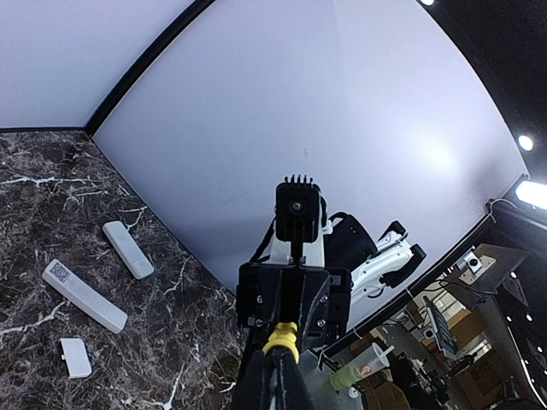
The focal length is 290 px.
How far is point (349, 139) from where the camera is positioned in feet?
2.363

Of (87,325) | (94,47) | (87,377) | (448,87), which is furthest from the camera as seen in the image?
(448,87)

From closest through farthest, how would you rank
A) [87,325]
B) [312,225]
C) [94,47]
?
[312,225] → [87,325] → [94,47]

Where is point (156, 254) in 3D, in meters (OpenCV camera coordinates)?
(-0.248, 0.108, 0.627)

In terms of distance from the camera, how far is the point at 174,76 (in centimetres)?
73.0

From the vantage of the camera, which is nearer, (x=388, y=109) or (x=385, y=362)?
(x=388, y=109)

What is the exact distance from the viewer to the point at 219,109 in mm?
738

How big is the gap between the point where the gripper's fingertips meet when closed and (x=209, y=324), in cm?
55.6

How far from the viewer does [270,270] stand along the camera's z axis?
0.762 feet

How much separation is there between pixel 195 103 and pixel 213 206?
284 millimetres

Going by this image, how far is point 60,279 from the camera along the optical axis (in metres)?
0.346

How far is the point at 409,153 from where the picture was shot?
709mm

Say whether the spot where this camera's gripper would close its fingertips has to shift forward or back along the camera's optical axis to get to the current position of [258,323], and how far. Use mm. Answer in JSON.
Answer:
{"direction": "forward", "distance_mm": 145}

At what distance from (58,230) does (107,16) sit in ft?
1.472

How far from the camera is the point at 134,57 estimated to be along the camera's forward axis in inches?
26.80

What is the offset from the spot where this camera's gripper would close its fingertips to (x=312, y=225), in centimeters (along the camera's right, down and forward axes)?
(3.5, -3.8, 14.2)

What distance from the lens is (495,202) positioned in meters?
0.690

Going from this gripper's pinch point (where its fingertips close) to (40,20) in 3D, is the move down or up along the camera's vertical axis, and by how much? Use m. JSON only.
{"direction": "up", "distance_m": 0.381}

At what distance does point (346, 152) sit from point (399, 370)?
11.228 feet

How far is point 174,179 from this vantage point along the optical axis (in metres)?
0.788

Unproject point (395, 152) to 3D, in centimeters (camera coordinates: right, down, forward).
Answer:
(33.9, -14.1, 71.3)

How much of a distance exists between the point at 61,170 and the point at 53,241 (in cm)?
20.5

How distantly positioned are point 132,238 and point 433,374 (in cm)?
438.6

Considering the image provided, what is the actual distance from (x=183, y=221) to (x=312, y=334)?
659mm

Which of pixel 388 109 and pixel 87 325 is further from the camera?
pixel 388 109

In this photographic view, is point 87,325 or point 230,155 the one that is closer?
point 87,325

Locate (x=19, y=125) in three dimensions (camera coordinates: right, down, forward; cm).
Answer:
(-56.5, -18.5, 48.7)
